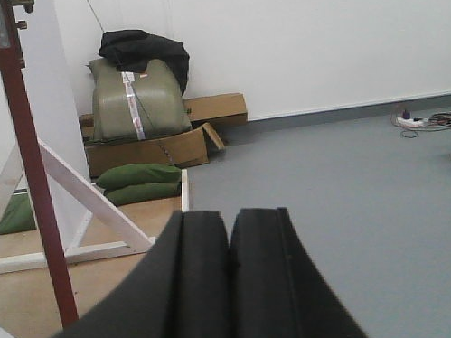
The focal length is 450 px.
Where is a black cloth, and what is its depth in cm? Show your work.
Location: (128, 49)
Edges: (101, 39), (187, 69)
Span in the image = sqrt((187 - 101)^2 + (69 - 39)^2) = 91 px
Physical span ≈ 59.8 cm
Depth = focal length * physical span / span in the image = 450 * 59.8 / 91 = 295.7 cm
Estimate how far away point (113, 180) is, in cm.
238.1
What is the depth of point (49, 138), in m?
1.87
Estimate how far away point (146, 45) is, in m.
2.94
